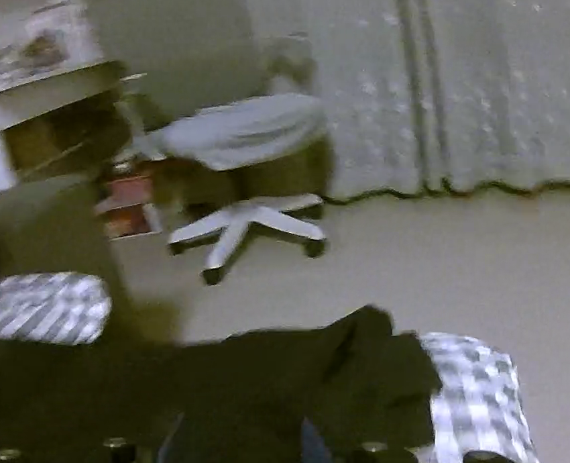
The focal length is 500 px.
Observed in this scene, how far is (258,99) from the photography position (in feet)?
5.12

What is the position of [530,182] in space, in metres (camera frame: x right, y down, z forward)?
(0.902, -0.205, 1.687)

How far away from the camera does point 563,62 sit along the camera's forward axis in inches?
59.00

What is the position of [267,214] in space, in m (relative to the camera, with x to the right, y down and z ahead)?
(-0.055, -0.056, 1.622)

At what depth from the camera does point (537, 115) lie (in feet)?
5.23

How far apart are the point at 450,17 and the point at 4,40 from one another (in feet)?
5.37

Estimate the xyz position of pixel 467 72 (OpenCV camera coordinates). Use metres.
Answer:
(0.636, -0.569, 1.610)

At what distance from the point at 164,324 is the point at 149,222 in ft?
2.35

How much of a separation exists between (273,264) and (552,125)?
1119 mm

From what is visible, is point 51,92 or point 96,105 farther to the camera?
point 96,105

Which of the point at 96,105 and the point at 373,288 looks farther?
the point at 96,105

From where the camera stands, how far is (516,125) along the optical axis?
1624 millimetres

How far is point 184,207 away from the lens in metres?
2.10

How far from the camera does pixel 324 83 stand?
175.4 cm

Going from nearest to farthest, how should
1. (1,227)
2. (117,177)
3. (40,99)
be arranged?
(1,227) → (40,99) → (117,177)

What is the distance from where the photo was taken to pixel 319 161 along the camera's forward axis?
185.6 cm

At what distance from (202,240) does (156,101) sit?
0.52 meters

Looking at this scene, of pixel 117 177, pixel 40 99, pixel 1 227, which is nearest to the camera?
pixel 1 227

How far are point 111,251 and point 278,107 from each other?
29.40 inches

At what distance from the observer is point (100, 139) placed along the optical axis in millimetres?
1907

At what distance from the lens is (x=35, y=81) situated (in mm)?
1254

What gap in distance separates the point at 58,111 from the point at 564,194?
1917mm

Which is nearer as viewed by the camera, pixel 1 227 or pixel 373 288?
pixel 1 227
